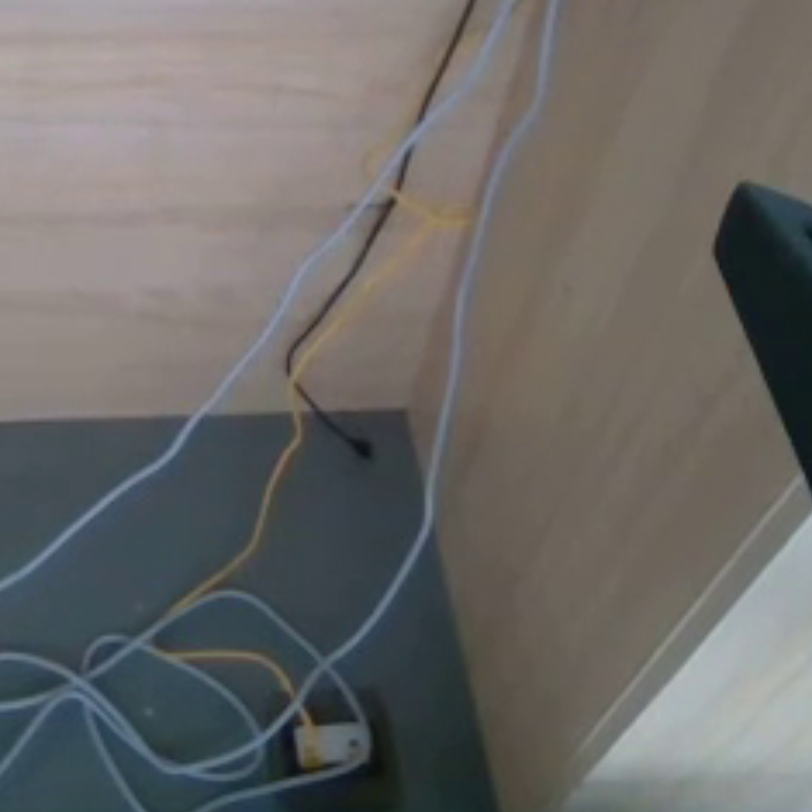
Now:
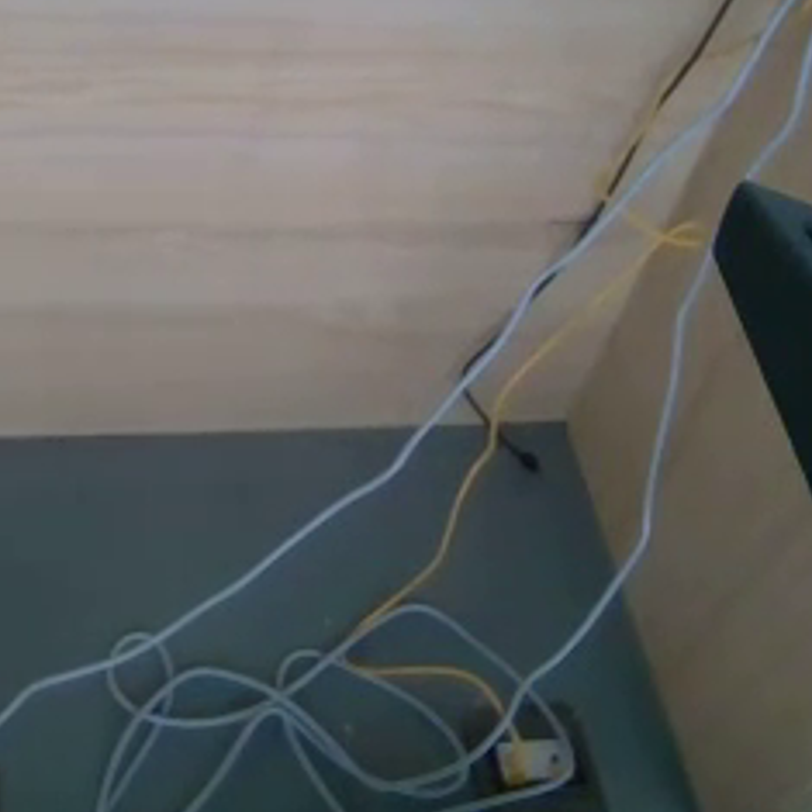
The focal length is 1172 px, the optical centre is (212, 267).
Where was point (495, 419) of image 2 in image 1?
[320, 406]
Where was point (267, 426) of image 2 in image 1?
[101, 413]
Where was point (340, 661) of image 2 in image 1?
[146, 646]
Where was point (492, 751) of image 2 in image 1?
[285, 734]
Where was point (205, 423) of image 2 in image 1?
[37, 409]
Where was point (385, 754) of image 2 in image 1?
[178, 738]
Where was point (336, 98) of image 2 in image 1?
[105, 80]
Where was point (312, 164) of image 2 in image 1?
[93, 147]
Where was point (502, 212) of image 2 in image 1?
[297, 196]
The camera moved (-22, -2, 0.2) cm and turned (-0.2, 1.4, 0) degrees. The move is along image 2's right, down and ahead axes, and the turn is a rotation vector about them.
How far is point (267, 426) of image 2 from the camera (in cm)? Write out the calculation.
In image 1: (101, 413)
Lens distortion: small
Without the rotation = (101, 413) rotated by (0.2, -1.4, 0) degrees = (72, 409)
Parallax in x = 72 − 267 = -195 px
Pixels from centre = 72 − 212 = -140 px
Depth = (focal length × move right − pixels from centre × move ahead) / parallax = (1172 × (-22) − (-140) × 0.2) / (-195) = (-25784 − (-28)) / (-195) = -25756 / (-195) = 132.1 cm
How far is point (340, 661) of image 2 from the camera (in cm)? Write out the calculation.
In image 1: (146, 646)
Lens distortion: small
Without the rotation = (146, 646) rotated by (0.2, -1.4, 0) degrees = (117, 642)
Parallax in x = 117 − 340 = -223 px
Pixels from centre = 117 − 212 = -95 px
Depth = (focal length × move right − pixels from centre × move ahead) / parallax = (1172 × (-22) − (-95) × 0.2) / (-223) = (-25784 − (-19)) / (-223) = -25765 / (-223) = 115.5 cm
